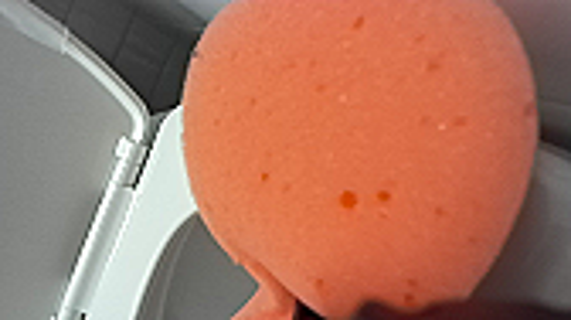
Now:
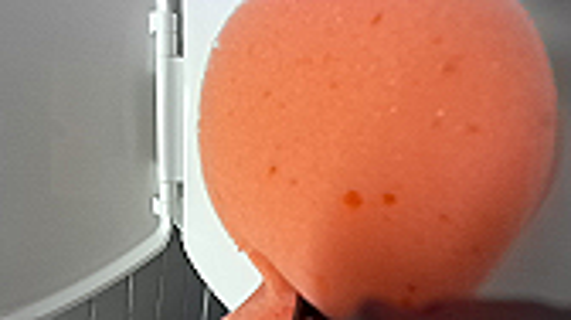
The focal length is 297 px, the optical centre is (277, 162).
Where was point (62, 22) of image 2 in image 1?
[25, 131]
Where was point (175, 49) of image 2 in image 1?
[132, 179]
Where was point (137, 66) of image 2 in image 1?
[88, 183]
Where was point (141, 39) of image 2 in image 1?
[103, 160]
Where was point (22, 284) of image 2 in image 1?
out of view
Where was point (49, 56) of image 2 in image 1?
out of view
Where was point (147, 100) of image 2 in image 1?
[86, 218]
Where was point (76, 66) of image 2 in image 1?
[20, 173]
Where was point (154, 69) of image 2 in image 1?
[104, 191]
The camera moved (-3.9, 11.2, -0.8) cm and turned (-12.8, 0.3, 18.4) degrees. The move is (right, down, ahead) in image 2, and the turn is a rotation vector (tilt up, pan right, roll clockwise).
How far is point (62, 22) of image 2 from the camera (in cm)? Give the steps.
In image 1: (25, 131)
Lens distortion: small
With the camera's turn undone = (25, 131) rotated by (12.8, -0.3, -18.4) degrees = (10, 148)
Parallax in y = 148 − 22 = 126 px
Pixels from centre = 148 − 162 = -14 px
Depth = (focal length × move down − pixels from centre × move ahead) / parallax = (297 × 11.2 − (-14) × (-0.8)) / 126 = (3326.4 − 11.2) / 126 = 3315.2 / 126 = 26.3 cm
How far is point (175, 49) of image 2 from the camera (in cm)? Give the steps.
In image 1: (132, 179)
Lens distortion: small
With the camera's turn undone = (132, 179) rotated by (12.8, -0.3, -18.4) degrees = (133, 159)
Parallax in y = 159 − 49 = 110 px
Pixels from centre = 159 − 162 = -3 px
Depth = (focal length × move down − pixels from centre × move ahead) / parallax = (297 × 11.2 − (-3) × (-0.8)) / 110 = (3326.4 − 2.4) / 110 = 3324 / 110 = 30.2 cm
